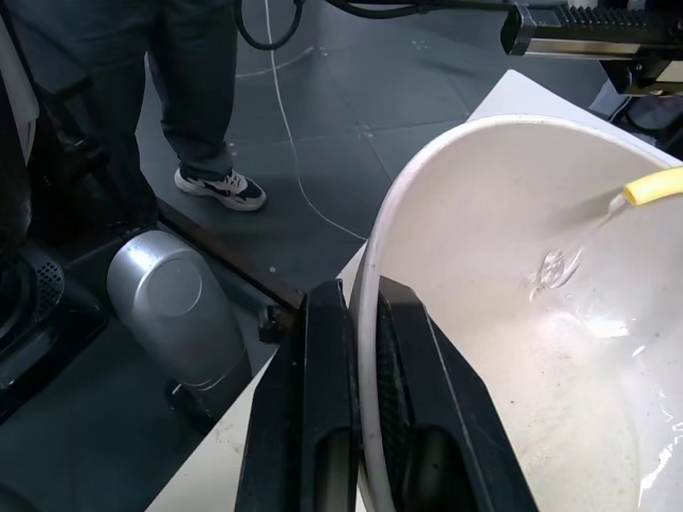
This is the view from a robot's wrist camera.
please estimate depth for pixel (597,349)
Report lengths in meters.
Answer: About 0.143 meters
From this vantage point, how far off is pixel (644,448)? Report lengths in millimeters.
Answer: About 133 millimeters
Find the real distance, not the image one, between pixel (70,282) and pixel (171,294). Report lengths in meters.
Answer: About 0.082 meters
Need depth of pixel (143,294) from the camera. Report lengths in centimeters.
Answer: About 38.0 centimeters
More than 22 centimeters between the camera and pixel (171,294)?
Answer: Yep
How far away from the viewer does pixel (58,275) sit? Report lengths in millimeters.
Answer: About 341 millimeters
